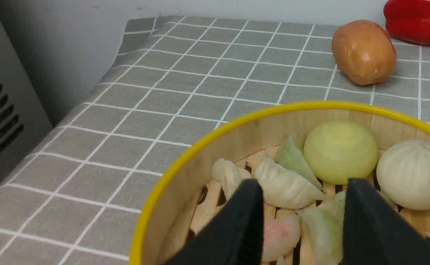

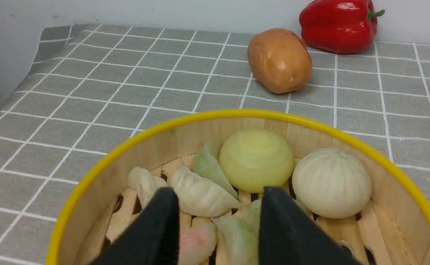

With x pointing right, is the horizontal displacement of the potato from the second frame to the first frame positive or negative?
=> Positive.
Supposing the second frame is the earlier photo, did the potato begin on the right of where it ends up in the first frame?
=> No.
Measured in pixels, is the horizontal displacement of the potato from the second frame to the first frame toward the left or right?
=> Right.
